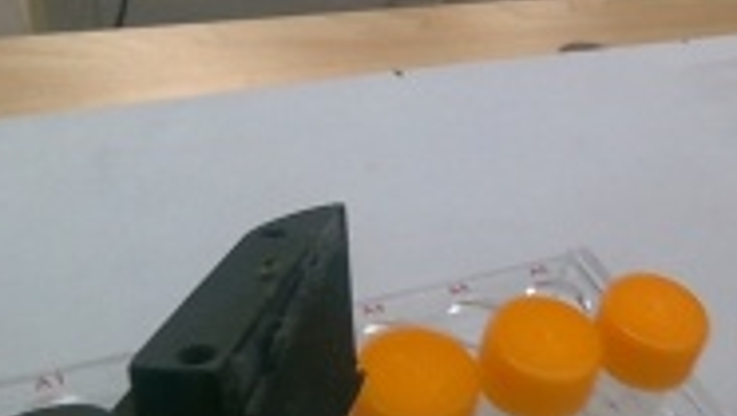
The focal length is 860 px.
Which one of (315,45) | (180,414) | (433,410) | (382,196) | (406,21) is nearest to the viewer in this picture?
(180,414)

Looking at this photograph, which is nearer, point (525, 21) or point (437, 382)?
point (437, 382)

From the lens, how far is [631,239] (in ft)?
1.182

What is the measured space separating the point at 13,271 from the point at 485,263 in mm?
166

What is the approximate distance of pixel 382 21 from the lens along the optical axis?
535 mm

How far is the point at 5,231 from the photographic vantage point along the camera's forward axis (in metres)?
0.330

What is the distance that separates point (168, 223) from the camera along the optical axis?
34.2cm

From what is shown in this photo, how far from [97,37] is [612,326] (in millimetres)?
393

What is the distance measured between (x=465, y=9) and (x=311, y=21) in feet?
0.343

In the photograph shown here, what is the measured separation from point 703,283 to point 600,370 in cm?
21.4

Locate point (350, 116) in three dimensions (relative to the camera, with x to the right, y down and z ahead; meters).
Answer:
(-0.006, -0.042, 0.410)

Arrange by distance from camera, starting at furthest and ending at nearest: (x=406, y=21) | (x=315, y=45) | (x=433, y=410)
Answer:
(x=406, y=21) > (x=315, y=45) > (x=433, y=410)

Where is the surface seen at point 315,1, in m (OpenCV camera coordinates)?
(-0.109, -0.462, 2.023)

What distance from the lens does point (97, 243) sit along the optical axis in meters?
0.329

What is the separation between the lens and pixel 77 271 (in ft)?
1.044

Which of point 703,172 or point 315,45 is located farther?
point 315,45

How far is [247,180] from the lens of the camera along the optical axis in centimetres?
36.7

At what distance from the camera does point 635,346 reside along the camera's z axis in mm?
146

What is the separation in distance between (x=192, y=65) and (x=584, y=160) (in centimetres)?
20.7

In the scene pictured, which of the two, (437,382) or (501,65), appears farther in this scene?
(501,65)

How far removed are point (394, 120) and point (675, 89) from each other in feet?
0.563

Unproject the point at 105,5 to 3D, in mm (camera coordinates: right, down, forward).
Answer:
(-475, -373, 1739)

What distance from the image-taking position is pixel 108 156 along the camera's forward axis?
369mm
